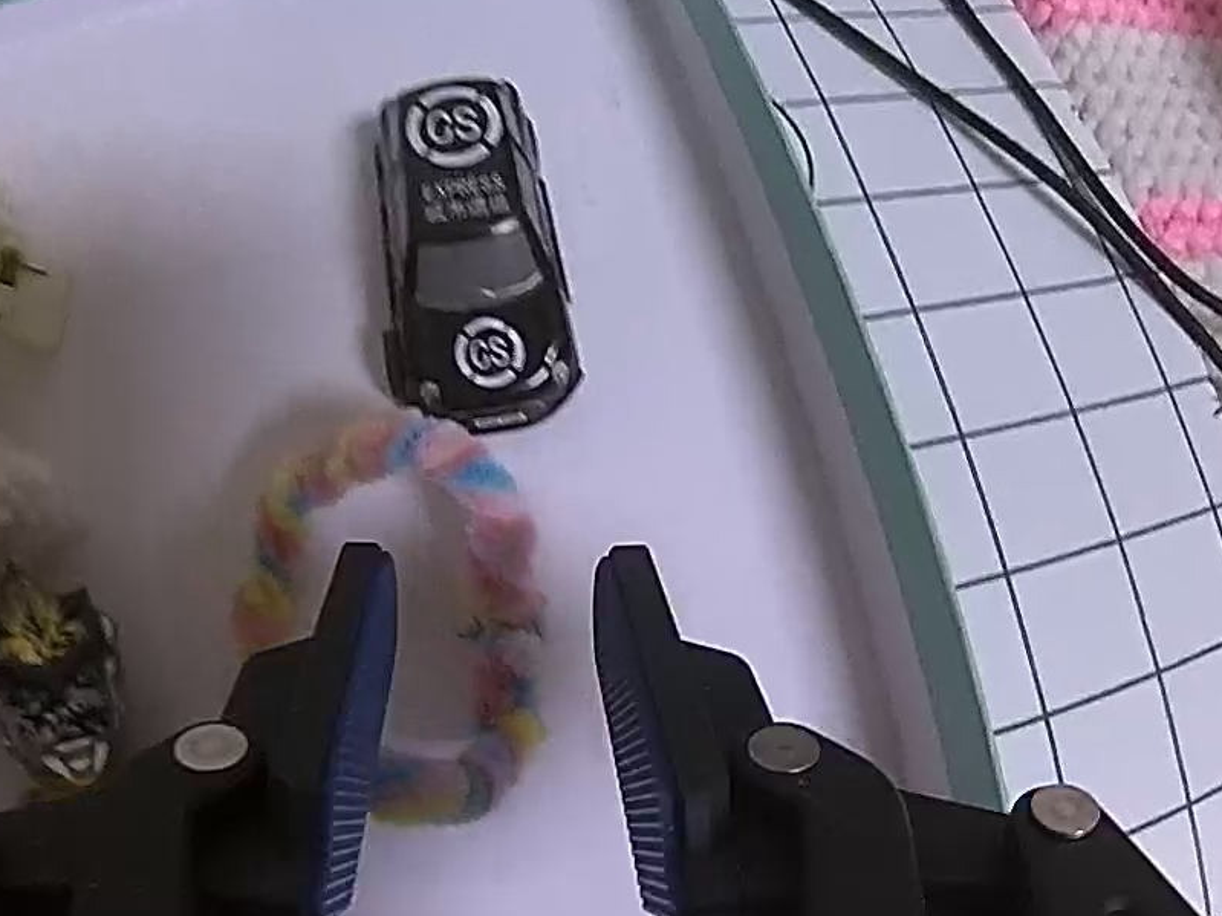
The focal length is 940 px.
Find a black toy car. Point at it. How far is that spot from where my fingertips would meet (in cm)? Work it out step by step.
Where the fingertips would meet: at (492, 584), depth ≈ 12.9 cm
Black toy car: at (481, 346), depth ≈ 16.2 cm
Ahead = object depth − fingertip depth = 16.2 − 12.9 = 3.3 cm
Right of the fingertips ≈ -0.2 cm
Down from the fingertips ≈ -3.3 cm
Straight-line distance = √(ahead² + right² + down²) = √(3.3² + (-0.2)² + (-3.3)²) = 4.7 cm
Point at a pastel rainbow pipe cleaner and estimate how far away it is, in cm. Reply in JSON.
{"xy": [421, 788], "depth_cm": 13.2}
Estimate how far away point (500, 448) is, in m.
0.172
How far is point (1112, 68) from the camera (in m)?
0.220
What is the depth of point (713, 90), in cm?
19.4
